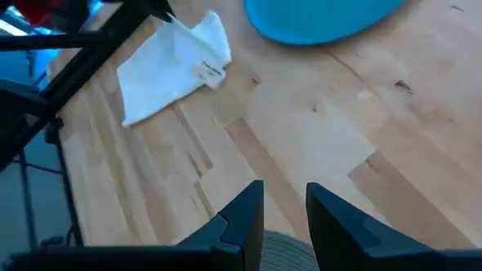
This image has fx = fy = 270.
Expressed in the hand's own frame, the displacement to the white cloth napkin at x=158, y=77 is 0.195 m to the left, 0.008 m up and 0.391 m forward.
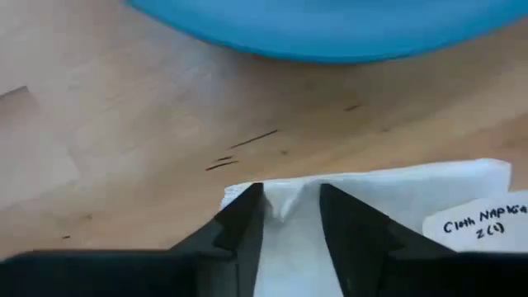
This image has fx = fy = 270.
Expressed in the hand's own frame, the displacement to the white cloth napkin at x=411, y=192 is 0.051 m to the right, 0.001 m up and 0.002 m forward.
